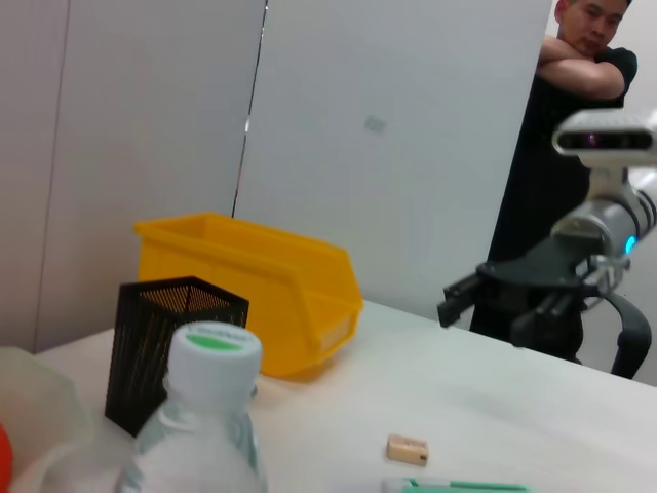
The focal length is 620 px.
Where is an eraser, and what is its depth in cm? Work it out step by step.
Position in the image: (408, 448)
Opposite edges: (386, 445), (427, 454)
Size in pixels = sqrt((427 - 386)^2 + (454 - 445)^2) = 42 px
Real size: about 3.3 cm
Depth = focal length * real size / size in pixels = 620 * 3.3 / 42 = 48.7 cm
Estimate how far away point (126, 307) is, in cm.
46.5
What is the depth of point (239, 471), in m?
0.219
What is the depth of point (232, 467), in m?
0.217
